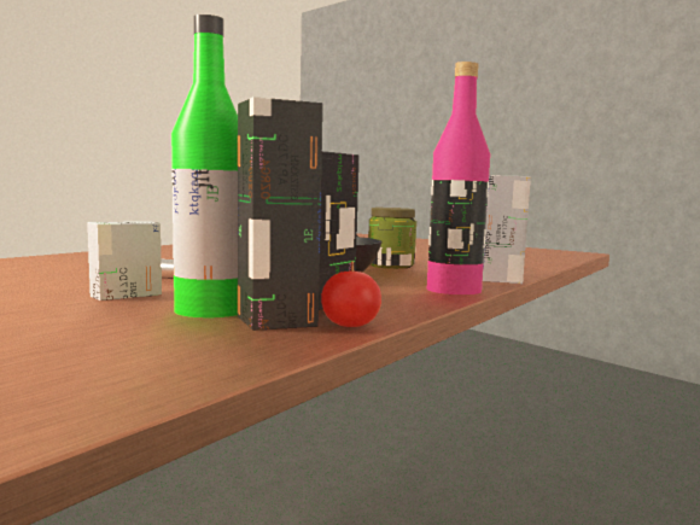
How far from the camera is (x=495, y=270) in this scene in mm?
1000

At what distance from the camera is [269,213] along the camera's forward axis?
62.7 cm

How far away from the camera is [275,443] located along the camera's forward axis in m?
2.59

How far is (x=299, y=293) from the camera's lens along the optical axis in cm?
64.8

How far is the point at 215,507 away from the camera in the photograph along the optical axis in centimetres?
206.8

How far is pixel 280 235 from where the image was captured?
2.078 feet

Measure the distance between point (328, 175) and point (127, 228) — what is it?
9.53 inches

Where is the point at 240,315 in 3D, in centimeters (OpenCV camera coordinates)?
(-11.1, 5.4, 67.9)

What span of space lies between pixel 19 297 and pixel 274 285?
33.2cm

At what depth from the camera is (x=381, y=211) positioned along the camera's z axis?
3.661 ft

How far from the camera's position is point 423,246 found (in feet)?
5.03

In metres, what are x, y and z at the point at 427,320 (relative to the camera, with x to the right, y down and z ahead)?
(0.083, 0.062, 0.706)

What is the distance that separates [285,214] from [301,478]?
1837 mm

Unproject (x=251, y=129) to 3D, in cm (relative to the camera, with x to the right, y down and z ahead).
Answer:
(-9.0, -12.1, 61.7)

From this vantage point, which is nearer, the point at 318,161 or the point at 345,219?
the point at 318,161

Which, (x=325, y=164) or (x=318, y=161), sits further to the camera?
(x=325, y=164)

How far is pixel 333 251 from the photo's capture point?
2.493 ft

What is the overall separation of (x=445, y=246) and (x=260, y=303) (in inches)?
12.90

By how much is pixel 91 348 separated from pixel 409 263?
659mm

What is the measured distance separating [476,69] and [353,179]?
239mm
